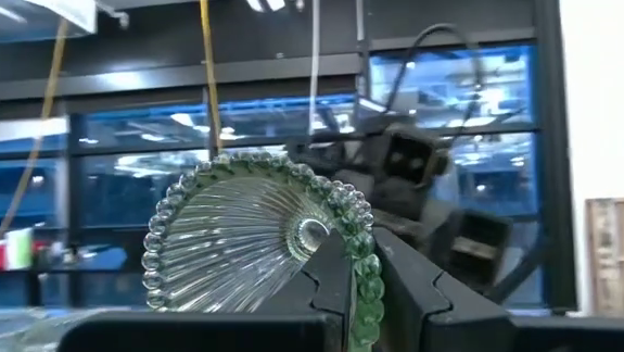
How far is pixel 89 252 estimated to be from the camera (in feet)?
8.134

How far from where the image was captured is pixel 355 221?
95 millimetres

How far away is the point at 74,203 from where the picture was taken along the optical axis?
3390mm

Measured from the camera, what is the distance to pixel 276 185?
0.112 metres

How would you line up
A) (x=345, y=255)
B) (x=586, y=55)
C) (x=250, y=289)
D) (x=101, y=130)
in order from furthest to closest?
(x=101, y=130) > (x=586, y=55) > (x=250, y=289) > (x=345, y=255)

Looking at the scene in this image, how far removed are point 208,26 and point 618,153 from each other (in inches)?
141.02

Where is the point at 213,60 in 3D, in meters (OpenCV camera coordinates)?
(-0.886, -1.040, 3.209)

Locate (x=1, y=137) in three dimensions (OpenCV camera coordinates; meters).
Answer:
(-2.962, -0.367, 3.449)

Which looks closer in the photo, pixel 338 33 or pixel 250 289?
pixel 250 289

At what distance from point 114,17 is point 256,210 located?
398.3 centimetres

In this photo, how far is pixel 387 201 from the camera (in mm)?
306

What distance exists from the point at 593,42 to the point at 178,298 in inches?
136.30

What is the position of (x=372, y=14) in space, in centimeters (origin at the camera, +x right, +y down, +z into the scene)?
(52.8, -139.2, 302.9)

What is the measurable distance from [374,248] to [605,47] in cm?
346.2

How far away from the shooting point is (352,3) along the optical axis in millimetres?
3052

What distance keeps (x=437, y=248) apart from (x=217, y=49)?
3.313 metres

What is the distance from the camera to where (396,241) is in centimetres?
9.3

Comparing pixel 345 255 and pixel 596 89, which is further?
pixel 596 89

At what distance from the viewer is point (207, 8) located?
3220 millimetres

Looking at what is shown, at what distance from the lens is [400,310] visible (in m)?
0.068

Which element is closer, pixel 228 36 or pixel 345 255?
pixel 345 255

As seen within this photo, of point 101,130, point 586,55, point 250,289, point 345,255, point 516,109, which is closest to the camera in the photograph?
point 345,255

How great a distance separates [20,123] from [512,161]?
4536mm
